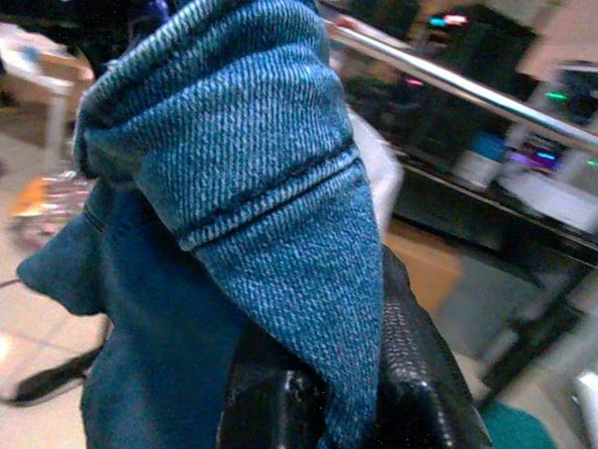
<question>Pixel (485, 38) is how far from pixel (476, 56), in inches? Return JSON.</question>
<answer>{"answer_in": 1.5}</answer>
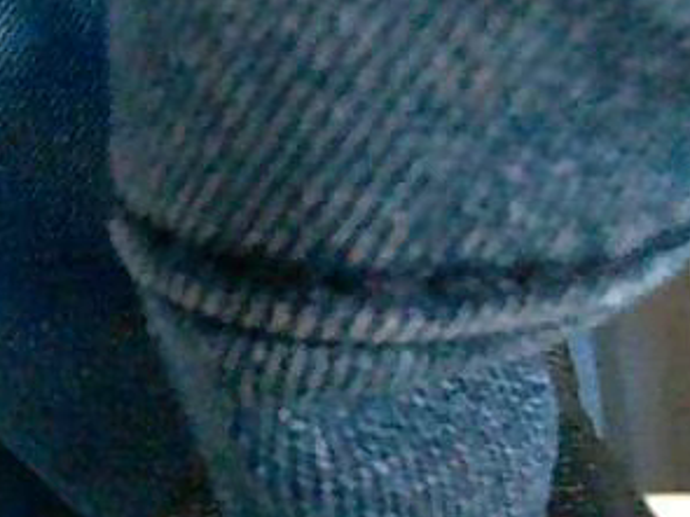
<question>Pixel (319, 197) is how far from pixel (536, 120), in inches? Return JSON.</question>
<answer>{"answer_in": 0.5}</answer>
